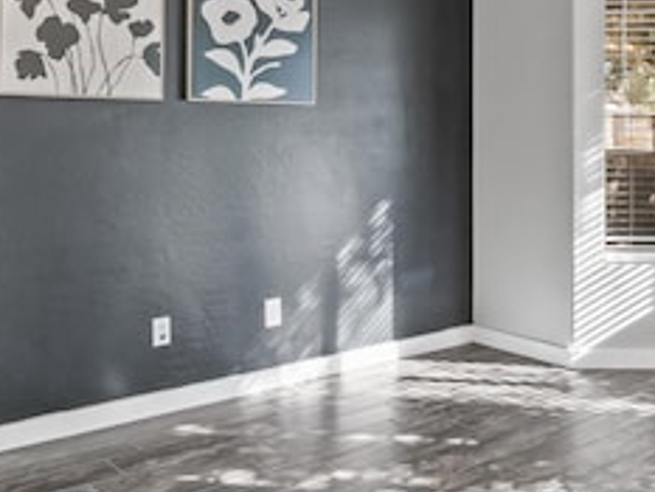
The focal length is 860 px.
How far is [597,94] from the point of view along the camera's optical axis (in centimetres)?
432

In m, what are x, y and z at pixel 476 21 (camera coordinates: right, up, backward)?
(0.88, 1.33, -4.92)

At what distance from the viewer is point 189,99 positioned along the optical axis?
405cm

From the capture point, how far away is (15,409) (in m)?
3.77

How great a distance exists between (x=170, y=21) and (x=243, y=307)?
1369mm

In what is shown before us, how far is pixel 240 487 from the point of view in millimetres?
3244

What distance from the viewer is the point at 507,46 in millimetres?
4710

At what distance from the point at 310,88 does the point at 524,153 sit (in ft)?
4.07

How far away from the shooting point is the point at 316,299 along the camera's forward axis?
4.51m

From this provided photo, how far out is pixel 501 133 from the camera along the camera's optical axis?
15.8ft

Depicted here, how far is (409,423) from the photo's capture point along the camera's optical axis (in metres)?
3.78

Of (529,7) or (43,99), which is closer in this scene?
(43,99)

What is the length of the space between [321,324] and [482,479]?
157 centimetres

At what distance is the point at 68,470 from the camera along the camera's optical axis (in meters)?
3.51

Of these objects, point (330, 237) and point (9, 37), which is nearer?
point (9, 37)

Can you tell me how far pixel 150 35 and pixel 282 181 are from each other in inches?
36.9

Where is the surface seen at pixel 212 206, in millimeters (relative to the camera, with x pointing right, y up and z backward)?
(-503, 195, -4163)

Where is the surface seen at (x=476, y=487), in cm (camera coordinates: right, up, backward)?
(54, -85, -308)

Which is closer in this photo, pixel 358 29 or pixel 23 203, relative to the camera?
pixel 23 203

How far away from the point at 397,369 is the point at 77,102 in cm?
204

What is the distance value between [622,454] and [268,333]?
1.83m
